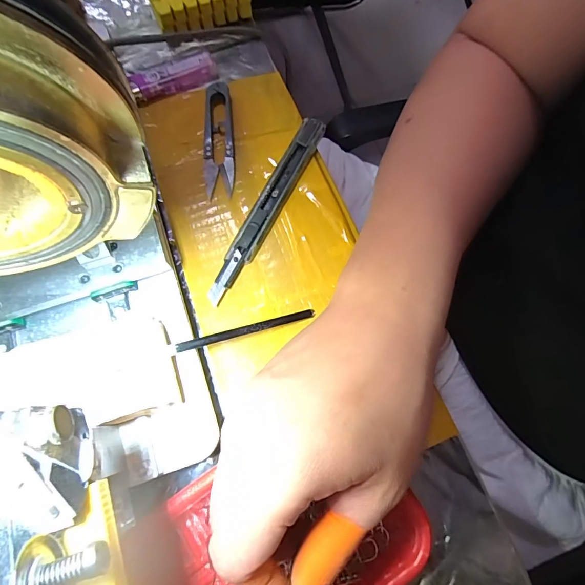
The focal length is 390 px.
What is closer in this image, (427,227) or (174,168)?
(427,227)

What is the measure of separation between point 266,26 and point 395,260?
4.734 feet

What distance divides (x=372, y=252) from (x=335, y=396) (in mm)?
86

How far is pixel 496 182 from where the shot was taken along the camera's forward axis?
241 mm

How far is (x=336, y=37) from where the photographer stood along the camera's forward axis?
3.902 feet

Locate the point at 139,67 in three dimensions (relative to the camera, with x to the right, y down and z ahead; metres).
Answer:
(-0.132, -0.194, 0.333)

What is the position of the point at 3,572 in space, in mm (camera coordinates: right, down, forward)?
(-80, 78, 107)

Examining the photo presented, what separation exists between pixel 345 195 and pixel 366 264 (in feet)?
0.732

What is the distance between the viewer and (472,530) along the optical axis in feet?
0.767

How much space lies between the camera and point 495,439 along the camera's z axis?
31.4cm

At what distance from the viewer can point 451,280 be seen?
0.196 metres

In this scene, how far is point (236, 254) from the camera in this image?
0.884 feet

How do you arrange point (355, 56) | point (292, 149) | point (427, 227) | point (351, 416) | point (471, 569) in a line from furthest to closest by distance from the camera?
point (355, 56) > point (292, 149) > point (471, 569) > point (427, 227) > point (351, 416)

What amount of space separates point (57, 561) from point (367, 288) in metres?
0.156

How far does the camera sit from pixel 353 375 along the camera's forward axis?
16.1 cm

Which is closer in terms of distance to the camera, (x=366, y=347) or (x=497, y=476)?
(x=366, y=347)

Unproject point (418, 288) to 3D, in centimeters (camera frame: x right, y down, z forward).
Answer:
(6.2, -0.2, 18.9)

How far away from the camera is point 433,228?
205 mm

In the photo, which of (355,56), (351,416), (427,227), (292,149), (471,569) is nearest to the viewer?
(351,416)

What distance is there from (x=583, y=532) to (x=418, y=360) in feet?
0.952

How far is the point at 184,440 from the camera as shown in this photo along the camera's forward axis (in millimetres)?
224

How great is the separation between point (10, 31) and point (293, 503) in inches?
6.58

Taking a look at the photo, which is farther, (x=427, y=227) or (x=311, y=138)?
(x=311, y=138)
